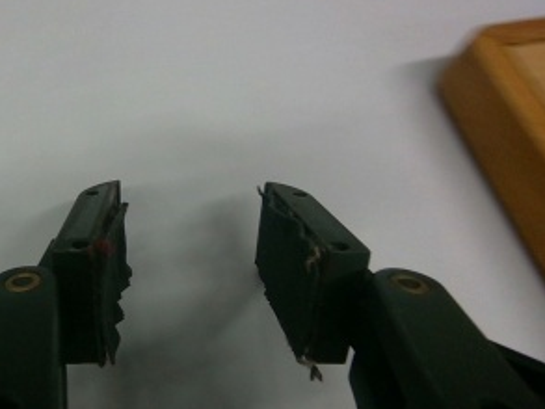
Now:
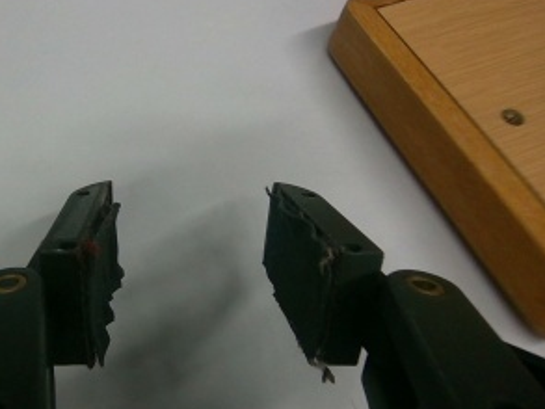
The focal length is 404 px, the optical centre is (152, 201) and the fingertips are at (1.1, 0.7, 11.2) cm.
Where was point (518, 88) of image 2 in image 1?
out of view
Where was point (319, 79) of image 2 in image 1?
[419, 114]
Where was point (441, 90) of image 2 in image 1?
out of view
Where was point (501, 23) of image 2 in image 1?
out of view
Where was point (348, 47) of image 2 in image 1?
[464, 85]
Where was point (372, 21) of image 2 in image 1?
[498, 60]
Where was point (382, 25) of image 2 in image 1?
[507, 65]
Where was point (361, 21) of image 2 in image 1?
[485, 58]
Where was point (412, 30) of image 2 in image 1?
[543, 75]
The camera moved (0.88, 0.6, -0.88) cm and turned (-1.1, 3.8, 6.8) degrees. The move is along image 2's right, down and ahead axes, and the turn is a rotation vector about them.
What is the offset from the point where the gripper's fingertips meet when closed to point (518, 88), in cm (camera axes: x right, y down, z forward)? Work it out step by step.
In image 1: out of view, so can't triangulate
Estimated depth ≈ 11.9 cm
Right of the camera = (x - centre x) * depth / focal length = (518 - 152) * 11.9 / 404 = 10.8 cm
Down from the camera = (y - centre y) * depth / focal length = (88 - 201) * 11.9 / 404 = -3.3 cm
From the fingertips = (right, down, depth) - fingertips = (10.8, -3.3, 11.9) - (1.1, 0.7, 11.2) = (9.7, -4.0, 0.7) cm
If I closed now, would that point be between the fingertips? no
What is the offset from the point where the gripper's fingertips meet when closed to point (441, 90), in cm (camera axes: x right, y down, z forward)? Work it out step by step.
In image 1: out of view, so can't triangulate
Estimated depth ≈ 11.9 cm
Right of the camera = (x - centre x) * depth / focal length = (441 - 152) * 11.9 / 404 = 8.5 cm
Down from the camera = (y - centre y) * depth / focal length = (90 - 201) * 11.9 / 404 = -3.3 cm
From the fingertips = (right, down, depth) - fingertips = (8.5, -3.3, 11.9) - (1.1, 0.7, 11.2) = (7.4, -4.0, 0.7) cm
If I closed now, would that point be between the fingertips? no
